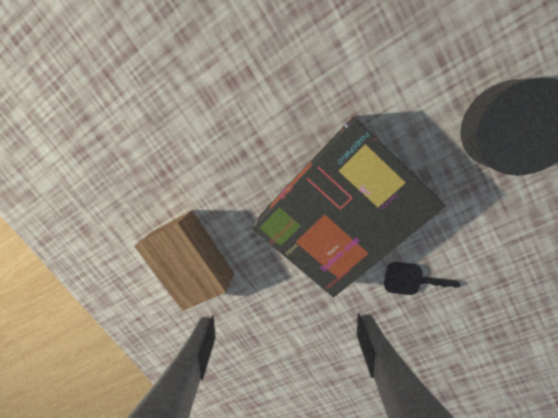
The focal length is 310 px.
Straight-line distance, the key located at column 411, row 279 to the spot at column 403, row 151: 10.0 centimeters.
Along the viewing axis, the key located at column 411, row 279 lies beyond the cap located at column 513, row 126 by 6.3 centimeters.
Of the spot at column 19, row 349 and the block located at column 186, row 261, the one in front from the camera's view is the block located at column 186, row 261.
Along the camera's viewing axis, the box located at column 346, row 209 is 20.9 centimeters out.
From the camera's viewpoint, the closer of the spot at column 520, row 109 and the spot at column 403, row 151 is the spot at column 520, row 109.
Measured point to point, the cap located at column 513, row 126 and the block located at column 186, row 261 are 23.1 centimeters apart.
